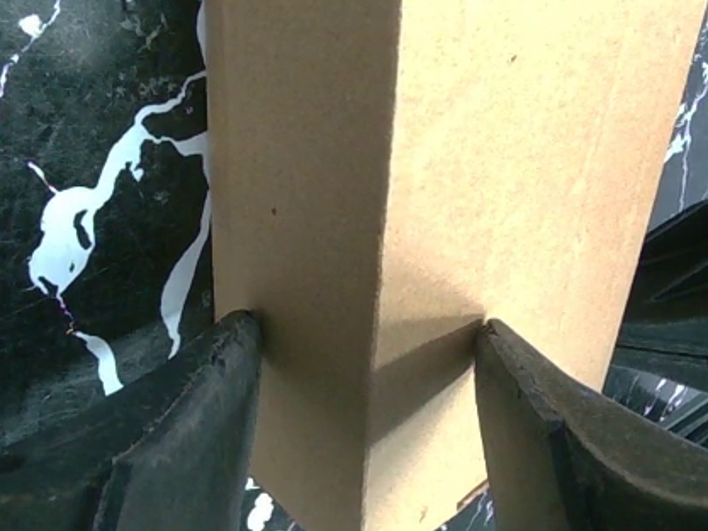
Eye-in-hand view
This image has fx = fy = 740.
Comparing pixel (x=700, y=145) and pixel (x=663, y=22), the smaller distance from the camera belongs to pixel (x=663, y=22).
In this image, pixel (x=629, y=195) is behind pixel (x=185, y=26) by roughly 3.2 centimeters.
Pixel (x=679, y=263) has a depth from the camera of 23.3 centimeters.
From where the picture was taken, pixel (x=354, y=275) is about 11.9 centimeters away.
As the crow flies, pixel (x=185, y=26) to pixel (x=629, y=195) is 10.0 centimeters.
